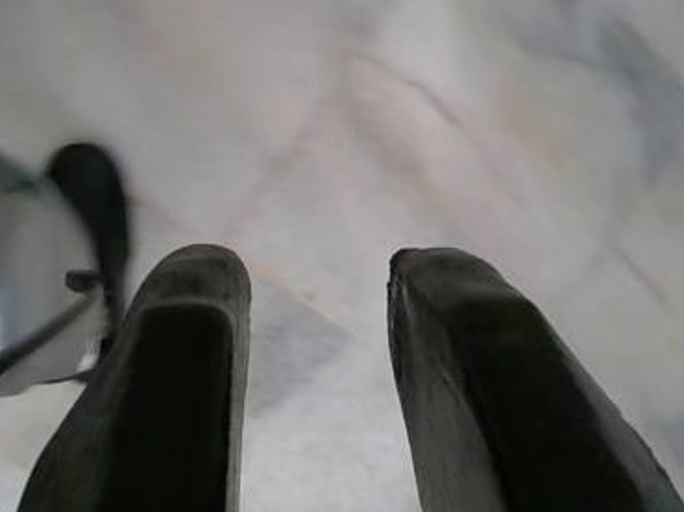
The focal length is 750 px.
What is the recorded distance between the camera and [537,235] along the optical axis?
64.8 centimetres

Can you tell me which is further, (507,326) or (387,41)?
(387,41)

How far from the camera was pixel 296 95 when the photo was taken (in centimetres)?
59.1

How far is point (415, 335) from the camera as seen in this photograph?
8.5 cm

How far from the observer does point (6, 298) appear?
25.3cm

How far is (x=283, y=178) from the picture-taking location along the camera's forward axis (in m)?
0.602

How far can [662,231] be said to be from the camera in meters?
0.668

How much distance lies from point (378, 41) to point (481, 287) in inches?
21.47

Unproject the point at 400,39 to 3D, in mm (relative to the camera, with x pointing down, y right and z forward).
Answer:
(-175, 46, 596)

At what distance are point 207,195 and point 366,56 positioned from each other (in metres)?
0.170

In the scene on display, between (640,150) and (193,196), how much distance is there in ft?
1.252

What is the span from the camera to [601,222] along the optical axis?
0.656 metres

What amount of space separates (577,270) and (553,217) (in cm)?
5.4

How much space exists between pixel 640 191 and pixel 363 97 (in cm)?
25.7

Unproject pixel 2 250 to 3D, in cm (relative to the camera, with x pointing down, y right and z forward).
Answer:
(-0.2, -11.8, 25.1)

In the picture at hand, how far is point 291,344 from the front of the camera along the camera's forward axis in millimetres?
628

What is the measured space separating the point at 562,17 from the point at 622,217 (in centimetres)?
17.9

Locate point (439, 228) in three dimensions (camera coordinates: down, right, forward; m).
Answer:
(-0.024, 0.081, 0.633)

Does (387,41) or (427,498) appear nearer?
(427,498)

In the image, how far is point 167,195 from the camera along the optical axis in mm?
584
